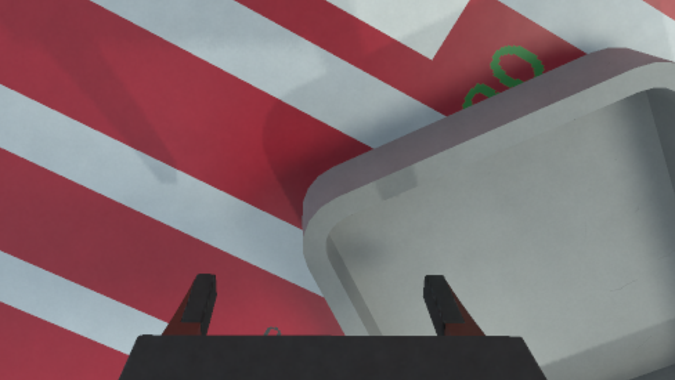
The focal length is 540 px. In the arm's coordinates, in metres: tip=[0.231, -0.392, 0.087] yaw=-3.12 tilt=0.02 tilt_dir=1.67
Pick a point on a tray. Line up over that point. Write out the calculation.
Tray: at (559, 239)
Spot straight below the gripper: (319, 282)
Error right in the image ~ 0.078 m
Error up in the image ~ 0.003 m
Image right, in the arm's axes = (cos(yaw), sin(yaw)) = (cos(-3.12), sin(-3.12)) = (-1.000, -0.022)
Image up, in the arm's axes = (-sin(yaw), cos(yaw)) = (0.022, -1.000)
Move = error right * image right + error up * image up = 0.078 * (-1.000, -0.022) + 0.003 * (0.022, -1.000) = (-0.078, -0.005) m
Target = tip + move = (0.231, -0.392) + (-0.078, -0.005) = (0.153, -0.397) m
Length of the move = sqrt((-0.078)**2 + (-0.005)**2) = 0.078 m
Lined up to begin with (within 0.02 m)? 0.078 >= 0.02, so no
